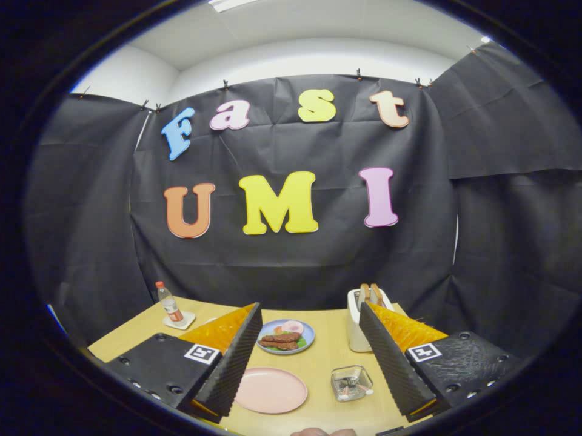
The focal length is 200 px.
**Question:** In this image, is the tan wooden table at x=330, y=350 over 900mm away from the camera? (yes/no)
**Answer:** No.

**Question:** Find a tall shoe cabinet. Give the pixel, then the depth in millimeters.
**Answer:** No tall shoe cabinet in view, so I can't say.

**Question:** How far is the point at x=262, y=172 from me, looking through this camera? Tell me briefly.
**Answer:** Maybe 854mm.

